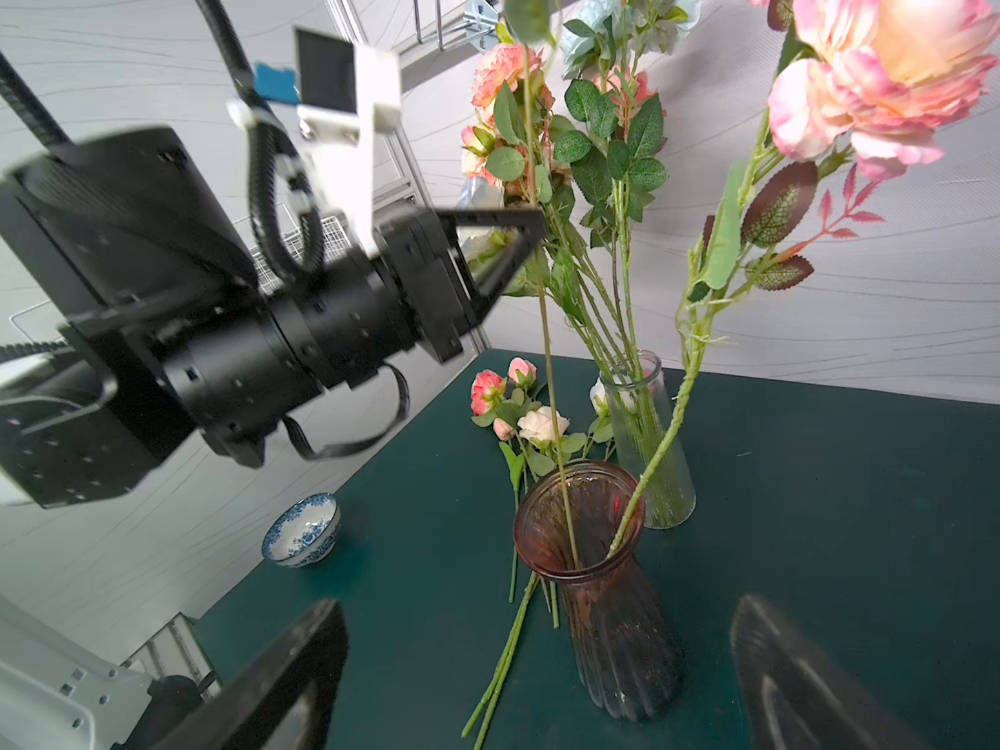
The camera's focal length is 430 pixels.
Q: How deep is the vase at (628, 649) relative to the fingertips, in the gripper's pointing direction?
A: ~163 millimeters.
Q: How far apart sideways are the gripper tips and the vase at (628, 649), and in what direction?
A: Right: 77 millimeters.
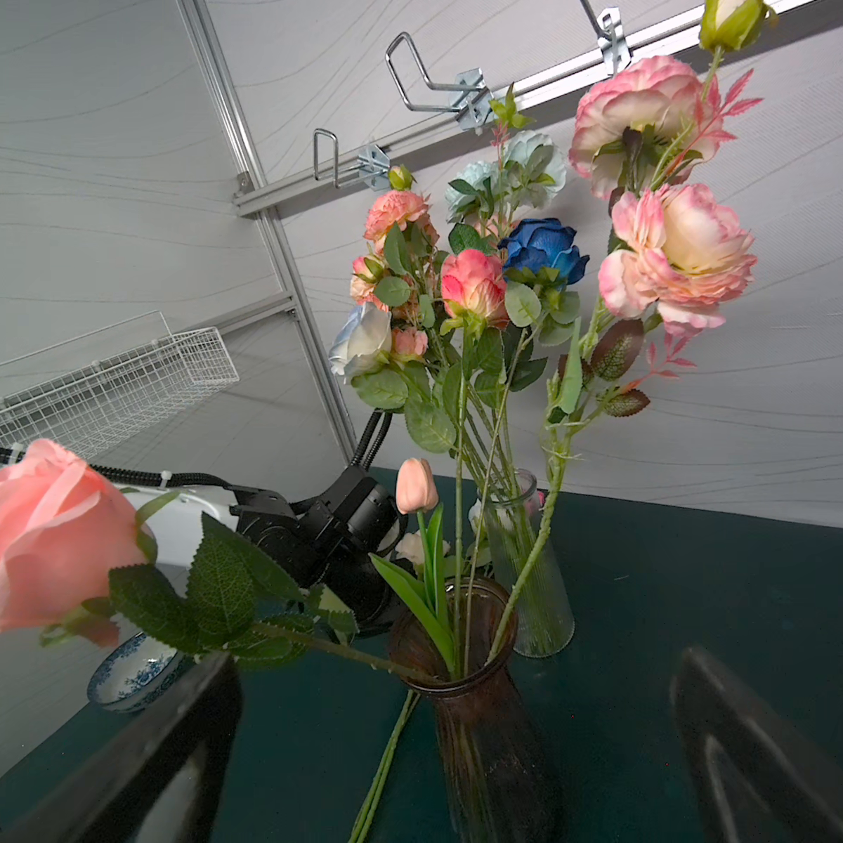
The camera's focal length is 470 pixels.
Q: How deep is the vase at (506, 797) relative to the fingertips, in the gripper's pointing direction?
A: ~145 millimeters.
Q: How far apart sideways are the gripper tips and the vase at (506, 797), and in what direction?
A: Right: 44 millimeters.
